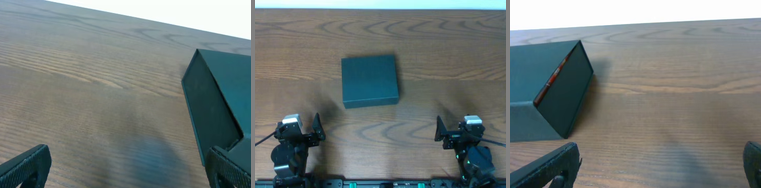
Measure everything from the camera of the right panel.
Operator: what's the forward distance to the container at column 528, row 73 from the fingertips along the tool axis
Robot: Roughly 6.8 in
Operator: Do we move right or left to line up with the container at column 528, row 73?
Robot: Left
